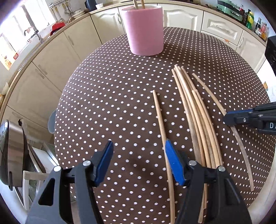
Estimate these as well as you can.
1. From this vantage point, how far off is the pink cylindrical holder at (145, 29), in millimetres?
Roughly 150 mm
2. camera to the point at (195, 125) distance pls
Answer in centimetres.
Roughly 13.4 cm
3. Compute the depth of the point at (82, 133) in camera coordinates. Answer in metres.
Roughly 0.162 m
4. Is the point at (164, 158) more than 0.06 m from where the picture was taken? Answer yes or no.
Yes
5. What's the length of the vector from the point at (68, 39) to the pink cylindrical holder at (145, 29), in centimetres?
Roughly 116.0 cm
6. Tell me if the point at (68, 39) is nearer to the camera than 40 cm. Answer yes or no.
No
